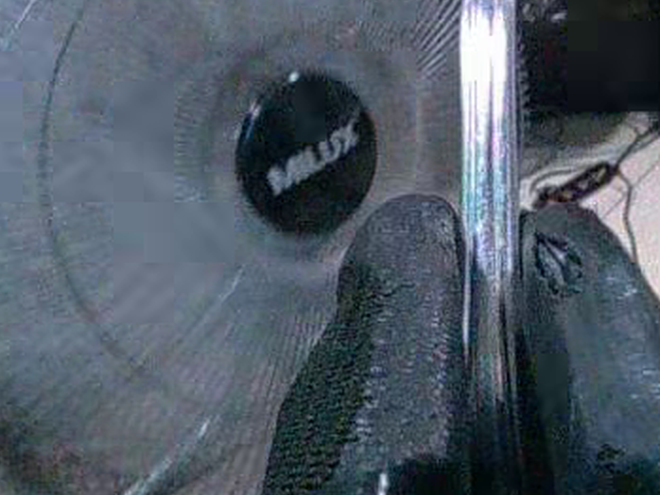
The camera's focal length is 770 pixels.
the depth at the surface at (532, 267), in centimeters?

7.8 cm.

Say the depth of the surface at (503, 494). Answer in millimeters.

71 mm.

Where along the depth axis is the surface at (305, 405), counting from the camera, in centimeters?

6.7 cm.

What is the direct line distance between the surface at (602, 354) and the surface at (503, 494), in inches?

0.7 in.

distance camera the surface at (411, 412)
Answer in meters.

0.061 m.

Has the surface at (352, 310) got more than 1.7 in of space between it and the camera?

Yes.

